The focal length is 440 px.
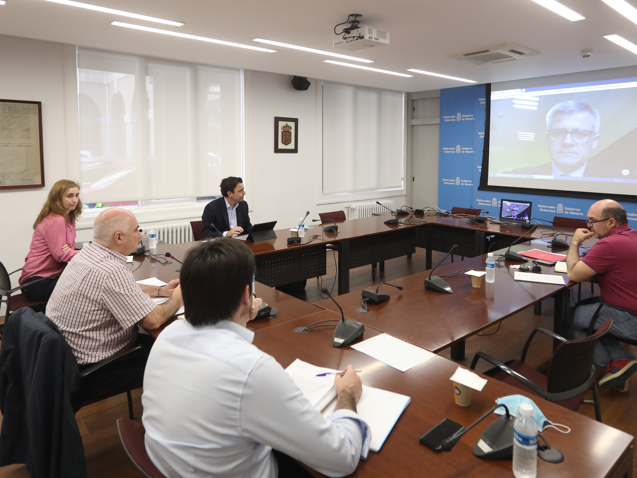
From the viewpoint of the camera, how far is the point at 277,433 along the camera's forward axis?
1.06 m

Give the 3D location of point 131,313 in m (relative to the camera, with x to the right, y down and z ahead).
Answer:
(-0.85, 0.34, 2.01)

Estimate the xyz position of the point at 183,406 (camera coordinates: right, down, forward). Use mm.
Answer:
(-331, 410, 1081)

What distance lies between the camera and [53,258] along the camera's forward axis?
3.46 m

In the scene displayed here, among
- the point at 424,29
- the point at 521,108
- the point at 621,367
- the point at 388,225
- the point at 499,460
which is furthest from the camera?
the point at 521,108

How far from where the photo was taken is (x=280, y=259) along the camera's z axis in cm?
402

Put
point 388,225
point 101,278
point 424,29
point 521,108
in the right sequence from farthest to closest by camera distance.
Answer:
point 521,108 > point 388,225 > point 424,29 > point 101,278

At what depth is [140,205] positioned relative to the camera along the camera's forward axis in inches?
217

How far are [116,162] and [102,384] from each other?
3.67 m

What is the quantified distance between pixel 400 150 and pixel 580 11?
16.4 feet

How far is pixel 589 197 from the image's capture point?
20.5 feet

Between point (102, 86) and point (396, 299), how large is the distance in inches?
166

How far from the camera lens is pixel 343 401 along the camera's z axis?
1353 mm

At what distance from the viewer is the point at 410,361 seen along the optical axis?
5.76ft

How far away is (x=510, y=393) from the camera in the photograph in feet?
4.98

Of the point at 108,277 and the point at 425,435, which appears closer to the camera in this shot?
the point at 425,435

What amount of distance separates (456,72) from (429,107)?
2.25 m

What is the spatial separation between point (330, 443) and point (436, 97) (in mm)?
7968

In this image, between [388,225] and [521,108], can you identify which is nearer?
[388,225]

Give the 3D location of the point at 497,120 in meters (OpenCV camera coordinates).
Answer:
(2.91, -1.93, 7.11)

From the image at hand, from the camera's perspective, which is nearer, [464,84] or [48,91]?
[48,91]

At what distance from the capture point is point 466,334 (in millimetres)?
2073

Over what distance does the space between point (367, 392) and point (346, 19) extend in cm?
318
